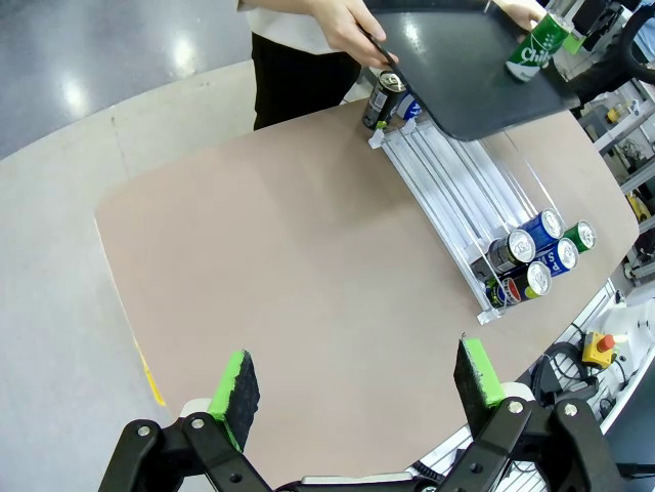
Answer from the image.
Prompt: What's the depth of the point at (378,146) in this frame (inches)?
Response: 25.4 in

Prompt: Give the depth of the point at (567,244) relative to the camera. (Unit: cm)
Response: 50.3 cm

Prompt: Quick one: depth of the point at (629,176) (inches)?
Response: 83.6 in

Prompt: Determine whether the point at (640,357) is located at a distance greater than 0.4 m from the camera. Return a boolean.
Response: True

